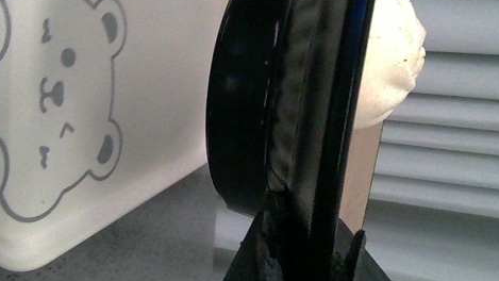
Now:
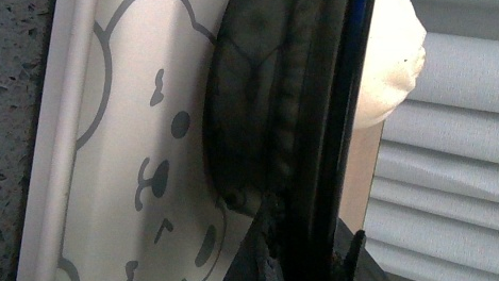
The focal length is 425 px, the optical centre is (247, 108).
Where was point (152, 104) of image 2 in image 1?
[43, 42]
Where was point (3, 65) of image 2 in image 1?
out of view
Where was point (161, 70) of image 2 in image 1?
[46, 19]
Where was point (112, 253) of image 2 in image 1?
[27, 138]
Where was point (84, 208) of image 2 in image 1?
[2, 103]
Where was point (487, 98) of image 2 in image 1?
hidden
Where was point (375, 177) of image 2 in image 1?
hidden
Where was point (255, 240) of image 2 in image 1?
on the gripper
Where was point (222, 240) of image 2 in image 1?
[121, 149]
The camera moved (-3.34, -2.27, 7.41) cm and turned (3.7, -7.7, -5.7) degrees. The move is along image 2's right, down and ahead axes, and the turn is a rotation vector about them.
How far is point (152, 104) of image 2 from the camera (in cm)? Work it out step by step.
In image 1: (43, 42)
Lens distortion: small
Without the rotation = (43, 42) rotated by (-3.7, 7.7, 5.7) degrees = (116, 57)
Shift in y = 57 − 104 = -47 px
Pixels from centre = 57 − 108 = -51 px
Depth = (focal length × move down − pixels from centre × move ahead) ÷ shift = (425 × (-2.27) − (-51) × 7.41) ÷ (-47) = (-964.75 − (-377.91)) ÷ (-47) = -586.84 ÷ (-47) = 12.5 cm
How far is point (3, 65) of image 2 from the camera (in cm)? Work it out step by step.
In image 1: out of view, so can't triangulate
Estimated depth ≈ 7.8 cm
